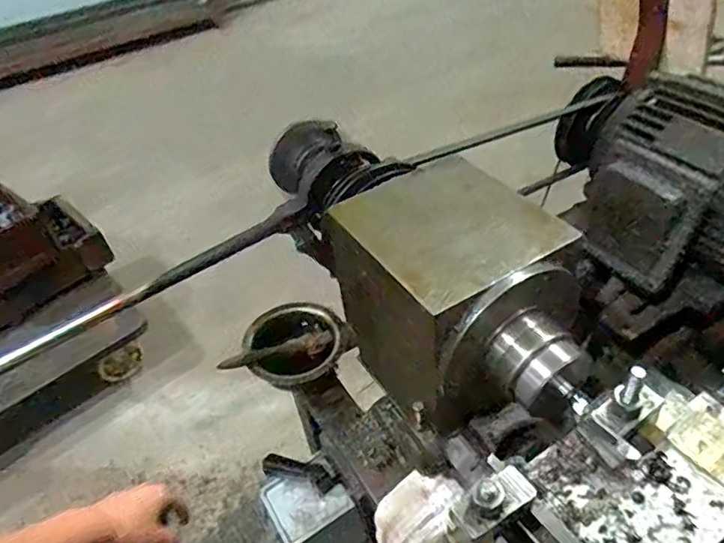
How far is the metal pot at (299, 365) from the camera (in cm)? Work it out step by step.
Edge pixels: (241, 345), (343, 346)
True span parallel to the image plane ≈ 13.7 cm
Span in the image = sqrt((343 - 241)^2 + (346 - 345)^2) = 102 px
Focal length ≈ 550 px
Distance from the camera = focal length * true span / span in the image = 550 * 13.7 / 102 = 73.9 cm
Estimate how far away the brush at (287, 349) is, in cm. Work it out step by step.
Edge pixels: (218, 369), (332, 335)
True span parallel to the image plane ≈ 15.6 cm
Span in the image = sqrt((332 - 218)^2 + (369 - 335)^2) = 119 px
Distance from the camera = focal length * true span / span in the image = 550 * 15.6 / 119 = 72.1 cm
